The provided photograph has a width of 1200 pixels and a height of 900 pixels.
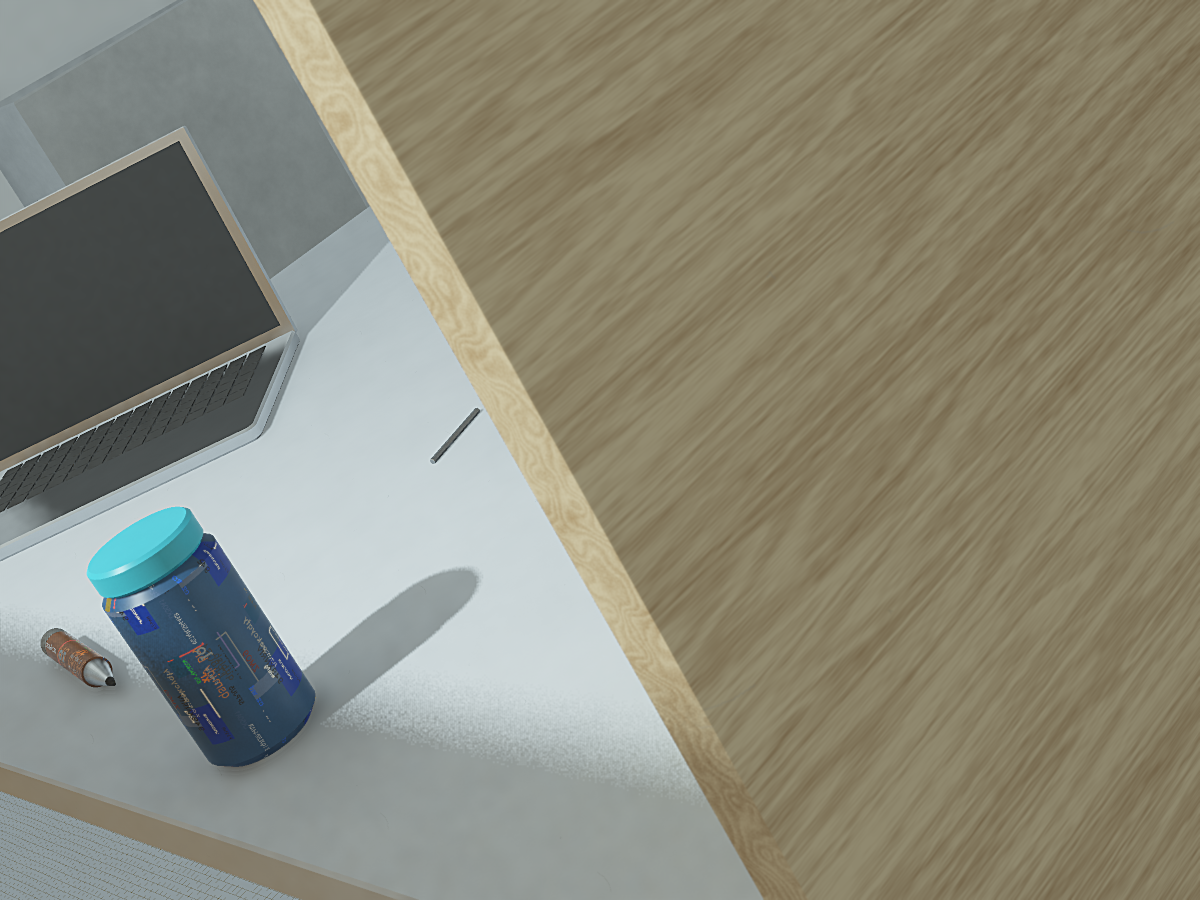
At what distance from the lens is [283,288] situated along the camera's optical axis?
1.776m

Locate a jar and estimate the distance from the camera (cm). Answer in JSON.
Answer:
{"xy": [202, 637], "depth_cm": 88.7}

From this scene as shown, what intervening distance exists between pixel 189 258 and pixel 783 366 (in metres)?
1.145

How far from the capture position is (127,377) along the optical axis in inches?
62.70

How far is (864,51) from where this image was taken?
1.687ft

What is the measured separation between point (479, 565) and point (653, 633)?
0.537 m

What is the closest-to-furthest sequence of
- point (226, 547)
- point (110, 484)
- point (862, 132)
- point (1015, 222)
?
point (862, 132), point (1015, 222), point (226, 547), point (110, 484)

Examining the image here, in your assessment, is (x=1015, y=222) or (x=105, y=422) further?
(x=105, y=422)

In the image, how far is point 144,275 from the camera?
5.133 ft

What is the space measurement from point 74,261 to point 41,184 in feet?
6.399

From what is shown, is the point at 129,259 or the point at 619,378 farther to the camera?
the point at 129,259

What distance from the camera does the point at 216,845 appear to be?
2.886 ft

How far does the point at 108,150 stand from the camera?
338.6 cm

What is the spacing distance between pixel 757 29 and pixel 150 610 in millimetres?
503

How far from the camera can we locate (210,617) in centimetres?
88.7

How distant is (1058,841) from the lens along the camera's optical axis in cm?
57.0

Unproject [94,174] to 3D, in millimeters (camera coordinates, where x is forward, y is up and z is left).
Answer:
(1542, 231, 424)

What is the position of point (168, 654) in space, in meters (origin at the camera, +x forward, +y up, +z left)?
(0.887, -0.099, 0.208)
